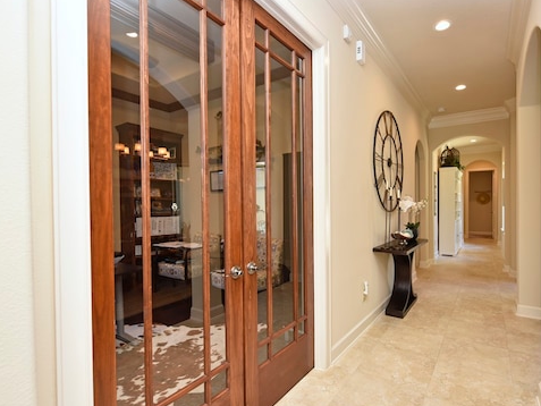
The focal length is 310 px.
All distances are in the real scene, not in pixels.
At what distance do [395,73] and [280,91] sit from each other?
2413 millimetres

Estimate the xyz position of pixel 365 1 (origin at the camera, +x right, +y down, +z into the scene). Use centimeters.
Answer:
(80, -167, 253)

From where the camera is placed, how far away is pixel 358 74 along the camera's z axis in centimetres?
283

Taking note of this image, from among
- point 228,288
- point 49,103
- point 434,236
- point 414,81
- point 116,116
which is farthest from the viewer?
point 434,236

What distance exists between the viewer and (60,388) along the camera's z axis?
0.97 metres

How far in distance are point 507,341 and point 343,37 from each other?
9.78ft

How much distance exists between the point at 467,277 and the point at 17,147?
567cm

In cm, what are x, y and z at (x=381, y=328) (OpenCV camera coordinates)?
(111, 124, 294)

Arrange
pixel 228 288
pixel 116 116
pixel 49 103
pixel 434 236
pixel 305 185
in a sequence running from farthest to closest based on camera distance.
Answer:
pixel 434 236
pixel 305 185
pixel 228 288
pixel 116 116
pixel 49 103

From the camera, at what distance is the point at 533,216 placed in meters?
3.06

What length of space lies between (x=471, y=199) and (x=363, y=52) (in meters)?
10.9

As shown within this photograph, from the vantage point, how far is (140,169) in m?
1.28

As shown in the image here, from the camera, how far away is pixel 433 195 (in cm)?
610

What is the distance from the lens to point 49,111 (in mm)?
975

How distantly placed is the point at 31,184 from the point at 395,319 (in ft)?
10.7

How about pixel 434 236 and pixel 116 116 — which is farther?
pixel 434 236

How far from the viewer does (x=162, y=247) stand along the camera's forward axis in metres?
1.37

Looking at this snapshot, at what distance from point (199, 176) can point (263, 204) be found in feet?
1.57

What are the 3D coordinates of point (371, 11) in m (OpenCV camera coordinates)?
(0.90, -1.68, 2.67)

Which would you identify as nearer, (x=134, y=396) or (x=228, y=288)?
(x=134, y=396)

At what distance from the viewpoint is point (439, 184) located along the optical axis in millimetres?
7136

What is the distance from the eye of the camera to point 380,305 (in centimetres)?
327

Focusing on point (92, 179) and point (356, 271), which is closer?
point (92, 179)
